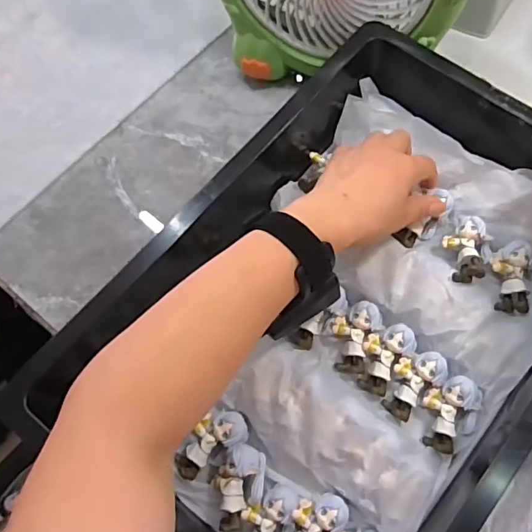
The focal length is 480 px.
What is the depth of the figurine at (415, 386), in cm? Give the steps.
Opposite edges: (440, 354), (386, 409)
Actual span ~ 6.4 cm
Span in the image = sqrt((440 - 386)**2 + (409 - 354)**2) = 77 px
Depth = focal length * actual span / span in the image = 480 * 6.4 / 77 = 39.9 cm
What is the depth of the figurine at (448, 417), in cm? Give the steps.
Opposite edges: (452, 376), (452, 455)
Actual span ~ 6.3 cm
Span in the image = 455 - 376 = 79 px
Depth = focal length * actual span / span in the image = 480 * 6.3 / 79 = 38.3 cm
